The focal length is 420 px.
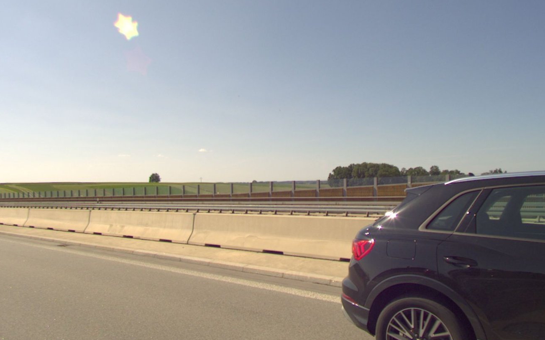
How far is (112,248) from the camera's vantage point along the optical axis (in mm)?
11558

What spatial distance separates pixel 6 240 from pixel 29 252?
4983 mm

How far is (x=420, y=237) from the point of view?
12.4 ft

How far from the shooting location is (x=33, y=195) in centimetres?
5774

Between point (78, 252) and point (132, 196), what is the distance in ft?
99.9

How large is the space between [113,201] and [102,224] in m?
30.7

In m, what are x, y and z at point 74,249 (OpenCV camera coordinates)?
(-5.80, 2.28, 12.13)

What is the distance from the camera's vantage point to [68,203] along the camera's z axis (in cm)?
4999

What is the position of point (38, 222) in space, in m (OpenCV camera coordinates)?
(-10.20, 2.21, 18.08)

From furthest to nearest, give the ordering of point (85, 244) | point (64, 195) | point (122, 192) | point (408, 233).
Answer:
1. point (64, 195)
2. point (122, 192)
3. point (85, 244)
4. point (408, 233)

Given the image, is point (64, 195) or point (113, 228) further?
point (64, 195)

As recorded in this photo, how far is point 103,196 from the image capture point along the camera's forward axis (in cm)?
4450

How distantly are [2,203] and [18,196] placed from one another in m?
6.70

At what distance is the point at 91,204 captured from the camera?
43.6 m

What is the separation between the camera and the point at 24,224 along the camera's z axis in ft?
61.9

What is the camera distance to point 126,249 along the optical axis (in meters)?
11.1

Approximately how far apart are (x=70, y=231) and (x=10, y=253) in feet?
12.8

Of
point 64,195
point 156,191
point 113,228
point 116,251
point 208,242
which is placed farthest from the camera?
point 64,195

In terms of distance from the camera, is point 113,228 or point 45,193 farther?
point 45,193

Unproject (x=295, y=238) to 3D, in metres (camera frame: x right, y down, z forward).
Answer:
(0.21, 0.60, 3.71)

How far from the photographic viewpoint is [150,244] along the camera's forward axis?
37.3 ft

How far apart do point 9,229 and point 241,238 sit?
14.2 meters
